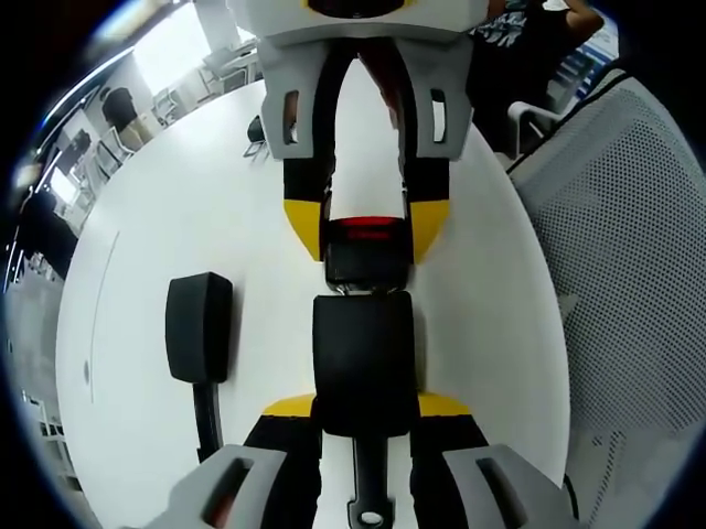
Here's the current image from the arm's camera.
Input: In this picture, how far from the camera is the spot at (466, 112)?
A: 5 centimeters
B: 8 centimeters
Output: B
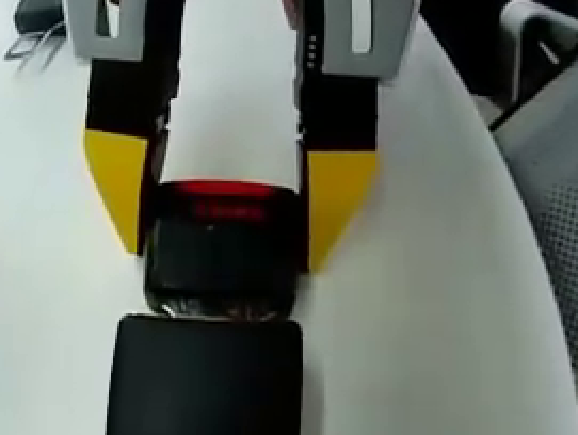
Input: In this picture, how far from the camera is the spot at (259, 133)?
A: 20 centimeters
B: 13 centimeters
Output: A
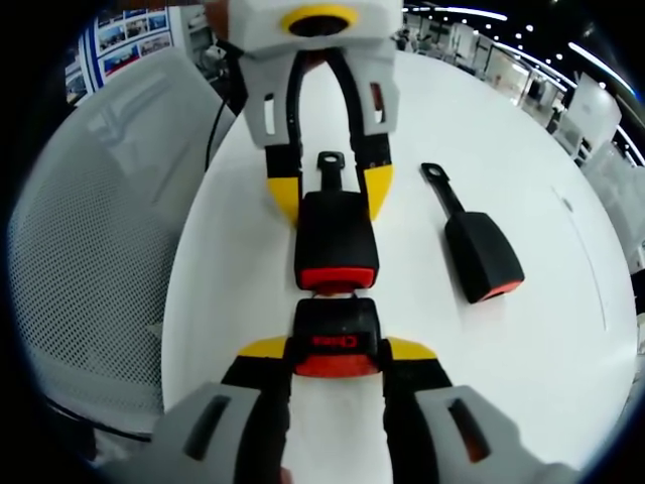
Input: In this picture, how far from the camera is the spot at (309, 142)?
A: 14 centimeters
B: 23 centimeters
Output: B
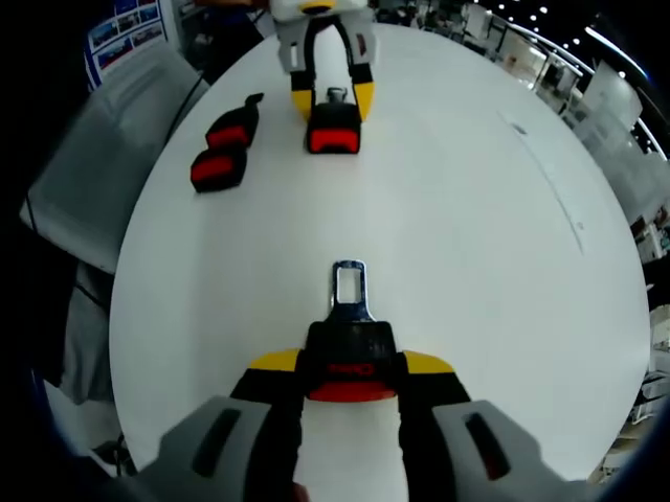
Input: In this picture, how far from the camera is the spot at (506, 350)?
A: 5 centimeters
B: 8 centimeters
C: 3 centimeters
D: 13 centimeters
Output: D
